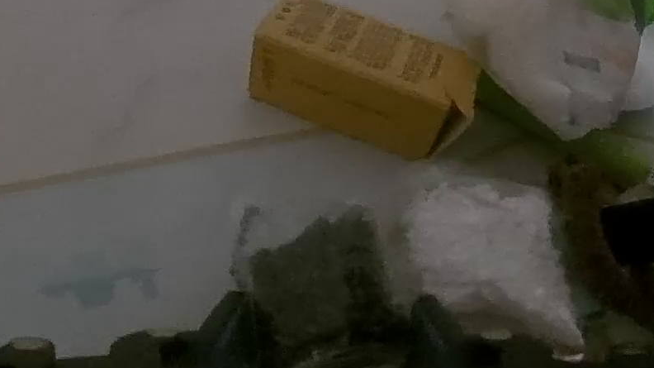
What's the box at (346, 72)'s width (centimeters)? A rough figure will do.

4

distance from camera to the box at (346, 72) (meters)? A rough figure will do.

0.21

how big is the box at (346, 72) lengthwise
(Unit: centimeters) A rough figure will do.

8

